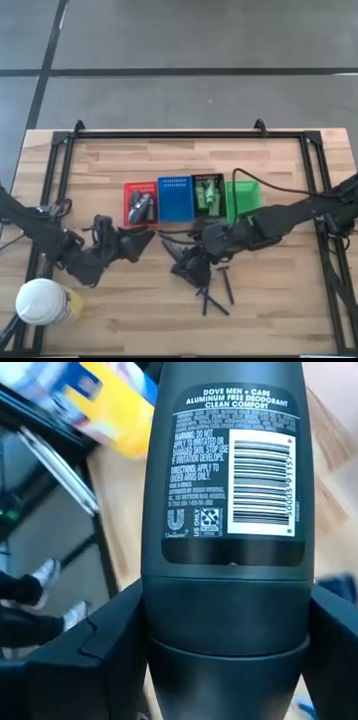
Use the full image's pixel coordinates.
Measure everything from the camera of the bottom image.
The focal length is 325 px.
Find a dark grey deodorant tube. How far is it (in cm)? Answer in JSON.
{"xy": [232, 491], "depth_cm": 7.3}
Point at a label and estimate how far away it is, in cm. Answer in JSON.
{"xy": [201, 471], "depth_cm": 7.4}
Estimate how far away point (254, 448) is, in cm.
7.4
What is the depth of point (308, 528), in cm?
8.0
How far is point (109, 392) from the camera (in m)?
0.349
